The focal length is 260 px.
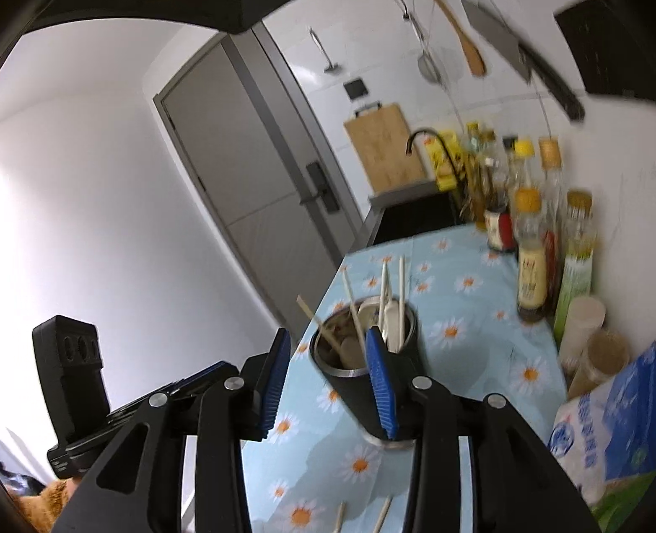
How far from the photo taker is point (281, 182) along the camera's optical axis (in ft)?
4.310

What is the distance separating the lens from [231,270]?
1.694 meters

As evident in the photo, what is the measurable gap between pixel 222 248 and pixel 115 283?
31.64 inches

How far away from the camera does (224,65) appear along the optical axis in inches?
39.23

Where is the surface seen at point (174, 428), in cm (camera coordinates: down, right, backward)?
(5.2, -4.9, -6.0)

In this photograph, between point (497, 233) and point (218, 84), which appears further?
point (218, 84)

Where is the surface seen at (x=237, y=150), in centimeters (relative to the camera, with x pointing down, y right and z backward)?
(-65.3, -50.9, -127.9)

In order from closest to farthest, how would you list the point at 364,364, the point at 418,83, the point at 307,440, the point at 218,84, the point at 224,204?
the point at 364,364 < the point at 307,440 < the point at 418,83 < the point at 218,84 < the point at 224,204

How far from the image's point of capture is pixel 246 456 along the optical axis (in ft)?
1.015

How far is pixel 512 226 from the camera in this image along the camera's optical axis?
400 mm

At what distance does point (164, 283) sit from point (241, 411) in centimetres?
148.2

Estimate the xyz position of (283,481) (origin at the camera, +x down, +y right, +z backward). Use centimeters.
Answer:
(29.2, -6.1, -25.4)

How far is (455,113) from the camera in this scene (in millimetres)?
852

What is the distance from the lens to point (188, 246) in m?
1.433

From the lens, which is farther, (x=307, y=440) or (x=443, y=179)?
(x=443, y=179)

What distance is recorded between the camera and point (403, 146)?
0.999 metres

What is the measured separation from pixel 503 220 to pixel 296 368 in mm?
502

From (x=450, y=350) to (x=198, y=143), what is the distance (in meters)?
1.635

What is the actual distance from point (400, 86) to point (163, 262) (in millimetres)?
1509

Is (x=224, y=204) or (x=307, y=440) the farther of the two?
(x=224, y=204)

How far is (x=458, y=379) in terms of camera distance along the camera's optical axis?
0.293 m

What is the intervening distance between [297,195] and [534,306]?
4.022ft

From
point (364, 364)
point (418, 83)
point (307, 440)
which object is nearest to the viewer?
point (364, 364)
